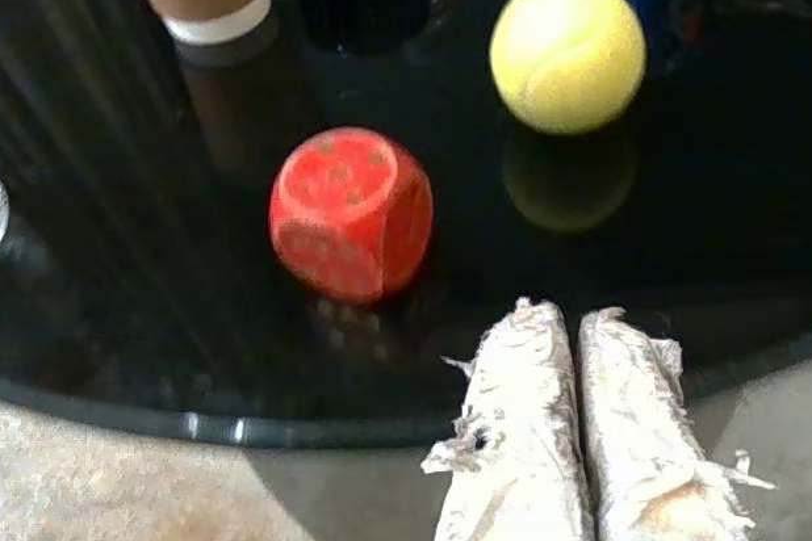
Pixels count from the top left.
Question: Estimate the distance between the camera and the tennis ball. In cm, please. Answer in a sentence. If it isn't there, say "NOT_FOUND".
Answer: It's 34.1 cm away.

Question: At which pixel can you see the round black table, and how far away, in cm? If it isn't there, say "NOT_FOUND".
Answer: 87,372, 34.2 cm

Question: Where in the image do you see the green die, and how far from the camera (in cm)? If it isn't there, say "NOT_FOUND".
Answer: NOT_FOUND

